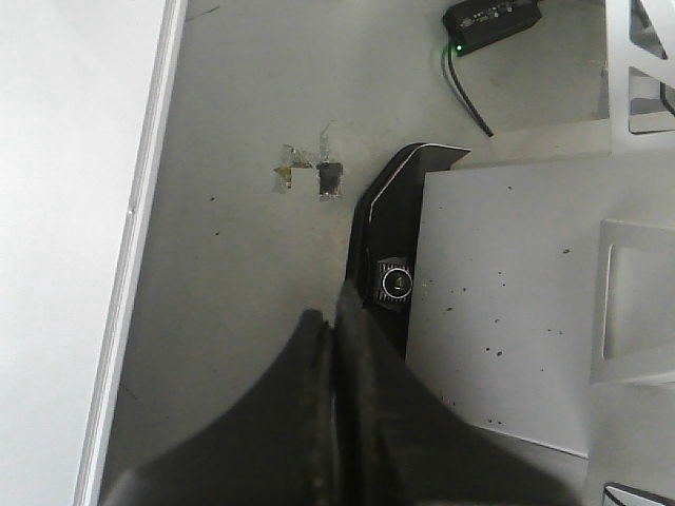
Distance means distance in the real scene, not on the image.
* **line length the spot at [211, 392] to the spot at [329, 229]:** 38.0 cm
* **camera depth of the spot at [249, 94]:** 103.1 cm
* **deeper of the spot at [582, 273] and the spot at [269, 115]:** the spot at [269, 115]
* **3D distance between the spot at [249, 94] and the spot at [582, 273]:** 72.9 cm
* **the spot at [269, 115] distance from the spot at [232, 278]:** 33.1 cm
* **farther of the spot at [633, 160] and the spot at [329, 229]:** the spot at [329, 229]
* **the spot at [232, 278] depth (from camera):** 98.8 cm
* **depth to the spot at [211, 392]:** 97.0 cm
